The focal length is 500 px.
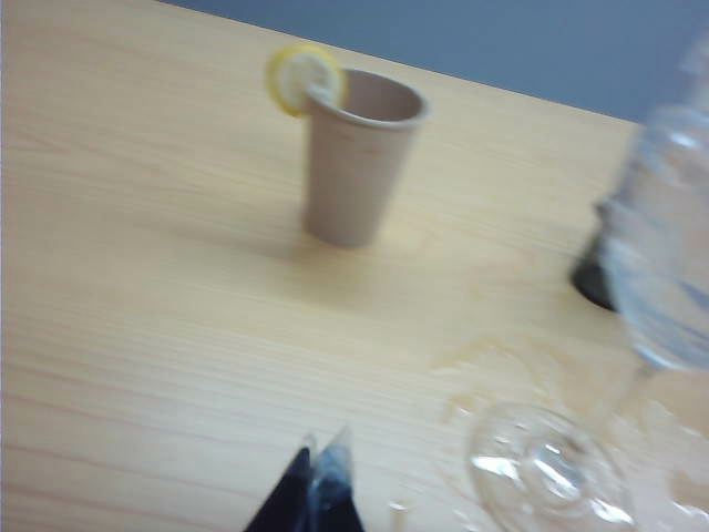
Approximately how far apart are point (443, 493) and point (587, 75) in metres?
0.610

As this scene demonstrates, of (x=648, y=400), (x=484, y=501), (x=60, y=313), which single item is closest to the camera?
(x=484, y=501)

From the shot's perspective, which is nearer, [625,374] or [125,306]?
[125,306]

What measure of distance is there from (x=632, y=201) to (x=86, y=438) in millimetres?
212

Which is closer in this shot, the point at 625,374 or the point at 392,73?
the point at 625,374

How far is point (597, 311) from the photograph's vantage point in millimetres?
334

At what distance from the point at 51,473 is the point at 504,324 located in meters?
0.237

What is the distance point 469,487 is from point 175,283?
0.179 meters

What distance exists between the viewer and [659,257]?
0.463 feet

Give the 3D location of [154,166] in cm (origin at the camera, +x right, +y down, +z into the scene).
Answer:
(-14.6, -7.0, 35.2)

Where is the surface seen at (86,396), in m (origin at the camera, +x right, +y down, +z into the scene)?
(-0.116, 0.054, 0.212)

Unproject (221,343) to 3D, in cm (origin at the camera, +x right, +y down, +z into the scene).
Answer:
(-7.1, 3.7, 24.8)

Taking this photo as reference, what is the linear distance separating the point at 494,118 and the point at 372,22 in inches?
8.03

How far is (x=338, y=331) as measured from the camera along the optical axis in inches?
10.65

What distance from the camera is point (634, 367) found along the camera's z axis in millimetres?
301

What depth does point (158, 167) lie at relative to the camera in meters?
0.352

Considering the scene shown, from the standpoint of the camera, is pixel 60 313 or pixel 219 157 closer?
pixel 60 313

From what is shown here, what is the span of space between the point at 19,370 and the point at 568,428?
0.255m

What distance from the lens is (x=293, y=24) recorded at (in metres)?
0.644

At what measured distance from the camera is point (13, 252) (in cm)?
26.4

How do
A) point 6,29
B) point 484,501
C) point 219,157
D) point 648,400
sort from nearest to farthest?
point 484,501
point 648,400
point 219,157
point 6,29

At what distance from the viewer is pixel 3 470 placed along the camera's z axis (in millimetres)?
183

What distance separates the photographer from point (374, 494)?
207mm
